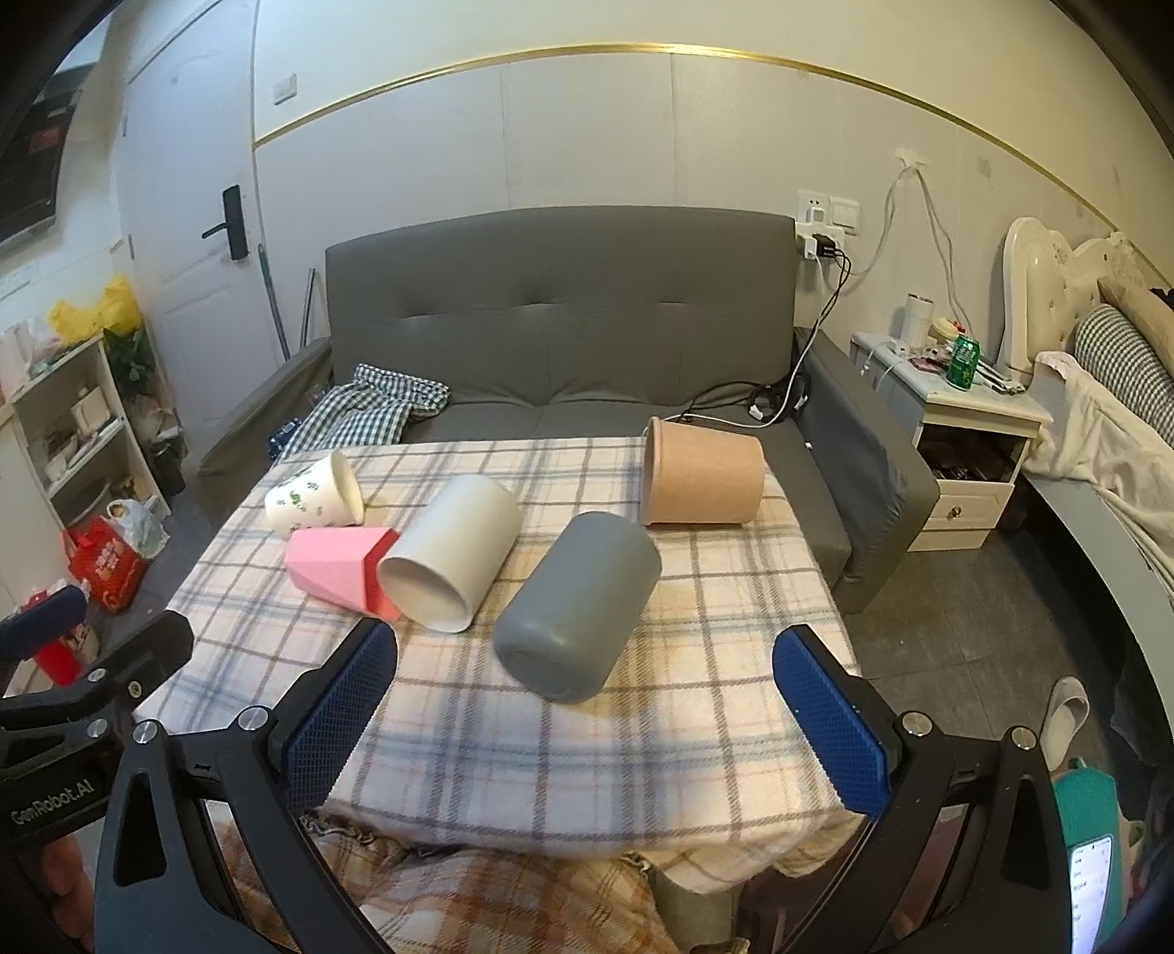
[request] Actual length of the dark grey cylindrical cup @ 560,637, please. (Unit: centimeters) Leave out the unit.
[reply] 11.6
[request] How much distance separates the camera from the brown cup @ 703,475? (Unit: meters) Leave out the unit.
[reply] 0.328
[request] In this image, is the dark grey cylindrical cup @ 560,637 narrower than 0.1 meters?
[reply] Yes.
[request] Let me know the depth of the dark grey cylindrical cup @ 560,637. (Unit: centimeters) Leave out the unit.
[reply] 21.8
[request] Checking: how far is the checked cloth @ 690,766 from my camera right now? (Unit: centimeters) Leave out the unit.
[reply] 21.1
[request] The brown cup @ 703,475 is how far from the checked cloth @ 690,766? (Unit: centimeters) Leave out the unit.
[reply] 20.3
